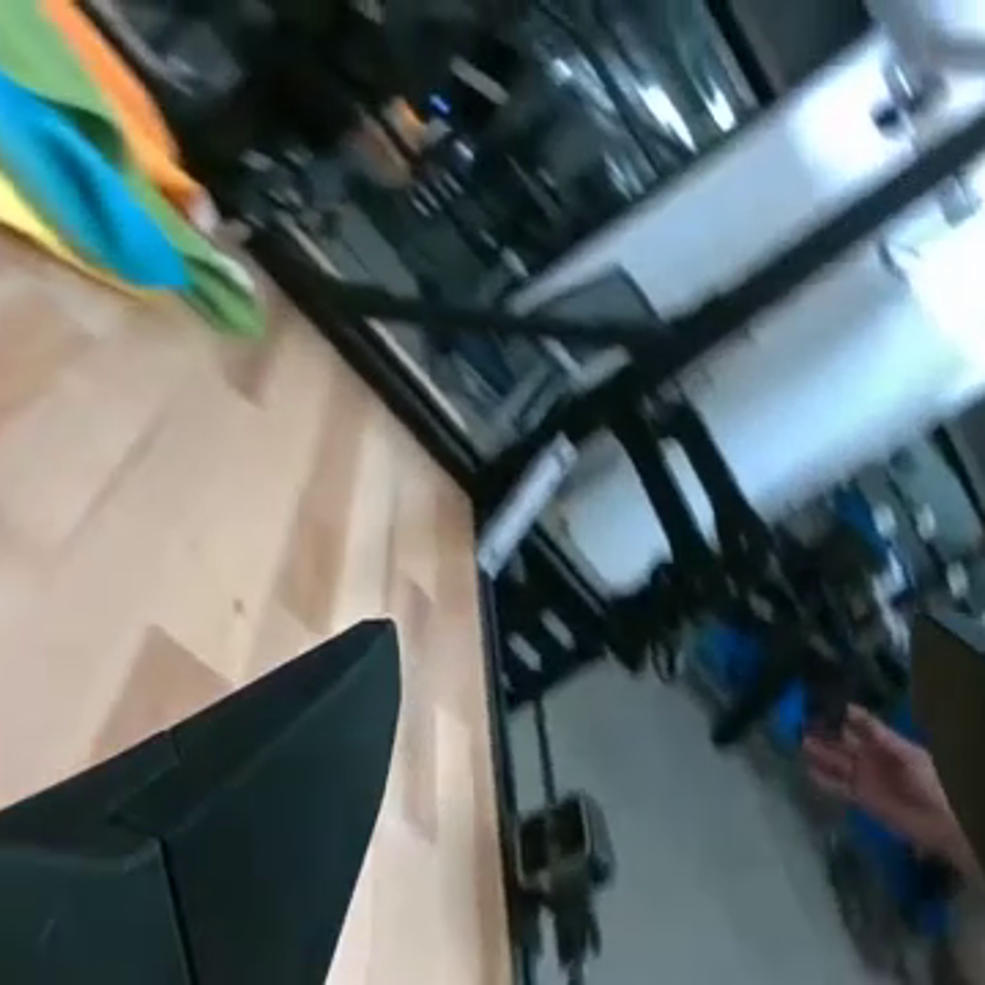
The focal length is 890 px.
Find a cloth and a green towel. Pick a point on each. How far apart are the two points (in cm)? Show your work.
Cloth: pixel (28, 138), depth ≈ 43.0 cm
Green towel: pixel (222, 288), depth ≈ 58.2 cm
Offset across the image ≈ 5.3 cm
Depth offset = 58.2 − 43.0 = 15.2 cm
Total distance = √(offset across the image² + depth offset²) = √(5.3² + 15.2²) = 16.1 cm
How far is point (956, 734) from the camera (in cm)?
9.5
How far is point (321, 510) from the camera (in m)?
0.542
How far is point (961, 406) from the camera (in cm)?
476.0
